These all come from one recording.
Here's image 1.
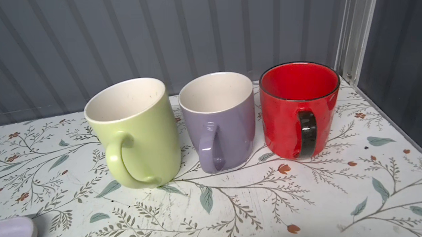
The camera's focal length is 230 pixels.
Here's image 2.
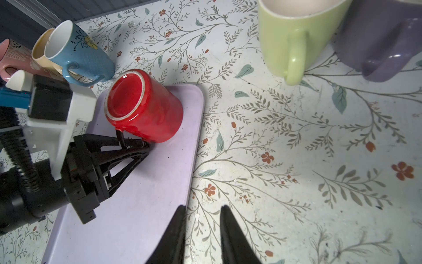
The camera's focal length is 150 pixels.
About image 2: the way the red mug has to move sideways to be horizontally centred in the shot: right.
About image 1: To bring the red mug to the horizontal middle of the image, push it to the left.
